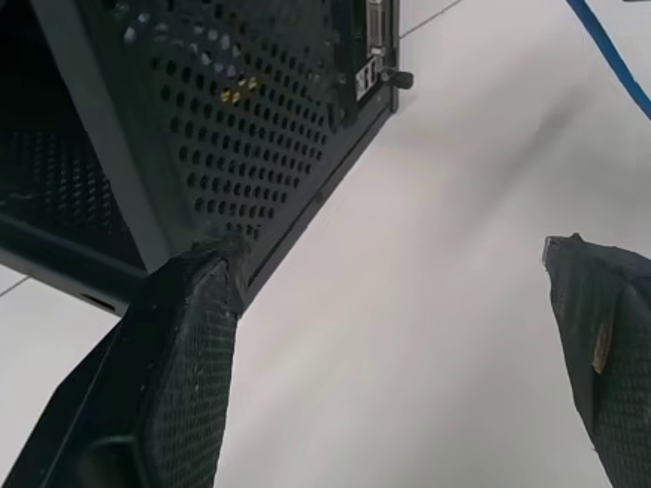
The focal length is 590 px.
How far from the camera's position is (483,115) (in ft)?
1.07

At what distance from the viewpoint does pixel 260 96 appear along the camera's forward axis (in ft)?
0.71

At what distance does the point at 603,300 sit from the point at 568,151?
0.24 metres

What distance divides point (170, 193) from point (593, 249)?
5.20 inches

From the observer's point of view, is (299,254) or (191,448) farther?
(299,254)

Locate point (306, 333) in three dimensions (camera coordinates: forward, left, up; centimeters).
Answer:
(23.9, 0.7, -3.6)

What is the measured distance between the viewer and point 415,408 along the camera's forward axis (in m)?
0.21

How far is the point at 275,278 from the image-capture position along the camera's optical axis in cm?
26.2

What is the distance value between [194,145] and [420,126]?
172 millimetres

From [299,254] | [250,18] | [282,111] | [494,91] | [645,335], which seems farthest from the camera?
[494,91]

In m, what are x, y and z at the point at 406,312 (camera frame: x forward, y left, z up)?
(0.241, -0.033, -0.028)

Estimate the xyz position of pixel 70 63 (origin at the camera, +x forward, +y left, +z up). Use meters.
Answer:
(0.148, 0.064, 0.046)

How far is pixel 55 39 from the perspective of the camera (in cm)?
14.4

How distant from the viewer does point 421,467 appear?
19.5 centimetres

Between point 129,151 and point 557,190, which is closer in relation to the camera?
point 129,151

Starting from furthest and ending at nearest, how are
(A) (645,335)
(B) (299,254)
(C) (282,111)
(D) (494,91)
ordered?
(D) (494,91) > (B) (299,254) > (C) (282,111) > (A) (645,335)

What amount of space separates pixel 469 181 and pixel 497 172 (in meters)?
0.02

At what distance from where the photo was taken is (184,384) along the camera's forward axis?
0.241 feet

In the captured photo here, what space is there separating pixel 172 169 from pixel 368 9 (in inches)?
5.50

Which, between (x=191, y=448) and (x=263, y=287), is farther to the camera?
(x=263, y=287)

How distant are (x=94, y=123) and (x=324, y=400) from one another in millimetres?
123

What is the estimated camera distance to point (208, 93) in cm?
18.7

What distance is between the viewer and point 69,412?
6.5 centimetres
